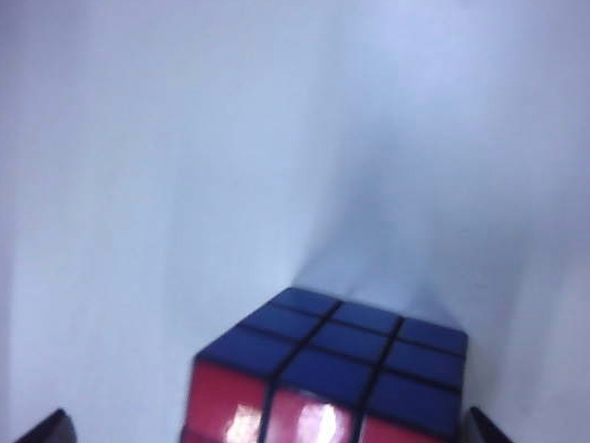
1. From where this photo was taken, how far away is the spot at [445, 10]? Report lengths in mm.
141mm.
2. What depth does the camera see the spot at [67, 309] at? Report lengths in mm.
204mm.
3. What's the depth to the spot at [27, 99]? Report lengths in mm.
199mm.
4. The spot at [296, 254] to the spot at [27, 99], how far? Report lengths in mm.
122mm.
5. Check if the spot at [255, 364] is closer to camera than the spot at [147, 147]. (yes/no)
Yes.
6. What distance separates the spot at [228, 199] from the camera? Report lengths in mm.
173mm.
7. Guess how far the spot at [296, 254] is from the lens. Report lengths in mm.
166mm.
